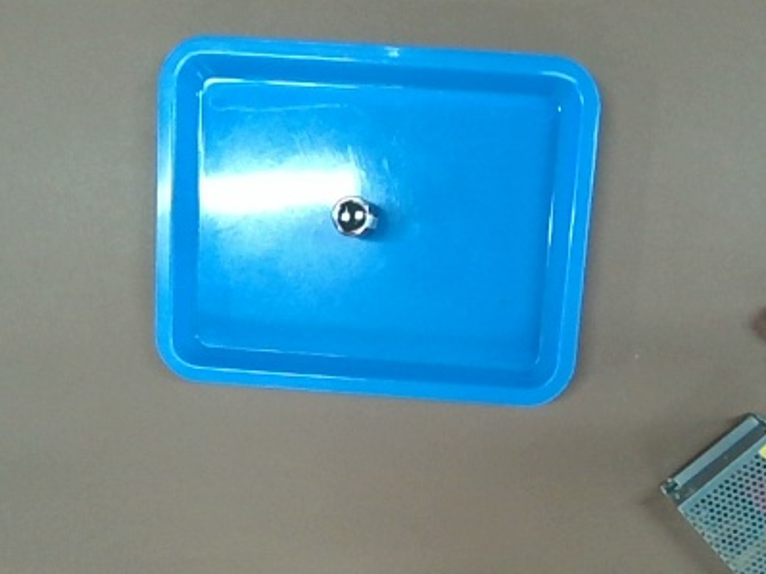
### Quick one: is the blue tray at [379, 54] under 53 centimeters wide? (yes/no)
yes

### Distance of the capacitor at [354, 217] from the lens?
Roughly 55.3 centimeters.

